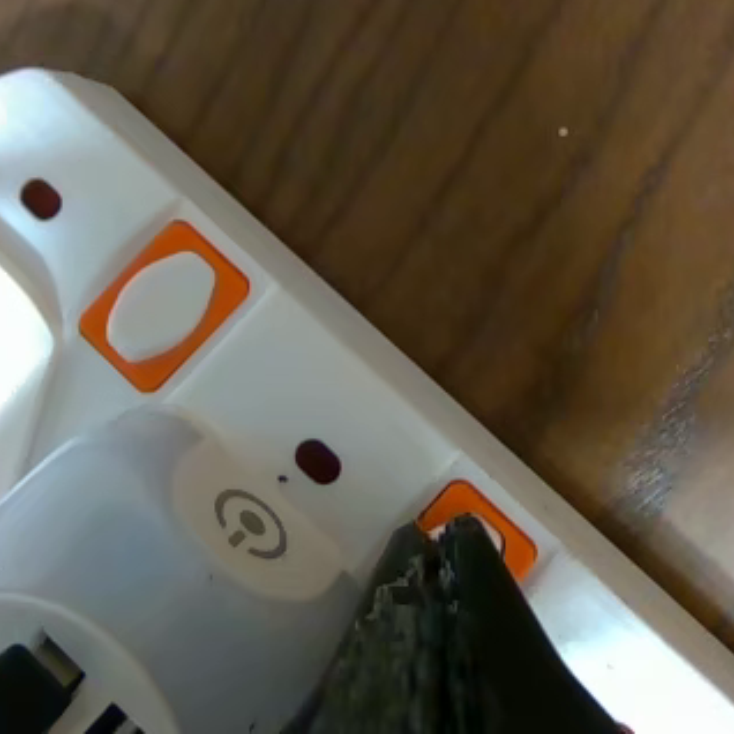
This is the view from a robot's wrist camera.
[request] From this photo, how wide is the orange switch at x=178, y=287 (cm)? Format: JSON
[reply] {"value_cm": 2.2}
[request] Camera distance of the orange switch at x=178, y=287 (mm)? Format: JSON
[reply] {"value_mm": 107}
